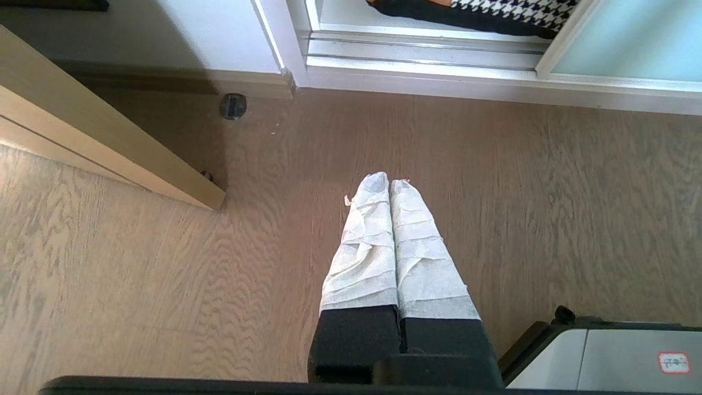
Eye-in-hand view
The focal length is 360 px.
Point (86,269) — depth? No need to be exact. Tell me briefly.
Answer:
Somewhere near 74 cm.
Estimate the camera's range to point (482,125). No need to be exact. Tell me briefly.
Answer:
78 cm, roughly.
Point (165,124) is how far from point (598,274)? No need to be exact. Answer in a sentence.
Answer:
I get 97 cm.
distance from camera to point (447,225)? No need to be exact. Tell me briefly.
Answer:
Roughly 73 cm.
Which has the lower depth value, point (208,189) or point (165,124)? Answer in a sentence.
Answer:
Point (208,189) is closest.
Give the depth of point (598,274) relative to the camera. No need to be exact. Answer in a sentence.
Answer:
Its depth is about 69 cm.
